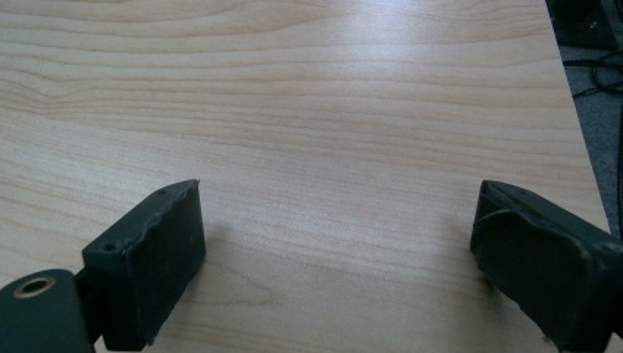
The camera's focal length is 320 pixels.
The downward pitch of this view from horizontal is 62°.
